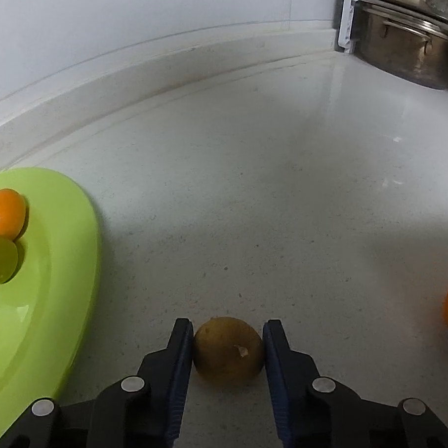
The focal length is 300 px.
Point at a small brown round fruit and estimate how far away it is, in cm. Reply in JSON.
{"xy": [228, 356], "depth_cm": 10.1}
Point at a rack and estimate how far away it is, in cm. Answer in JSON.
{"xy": [349, 15], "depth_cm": 38.1}
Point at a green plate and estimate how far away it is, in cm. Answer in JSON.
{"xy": [53, 291], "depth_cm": 13.2}
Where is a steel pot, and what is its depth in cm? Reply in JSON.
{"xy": [403, 45], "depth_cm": 34.1}
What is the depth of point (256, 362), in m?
0.105
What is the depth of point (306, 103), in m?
0.285
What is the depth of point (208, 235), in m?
0.171
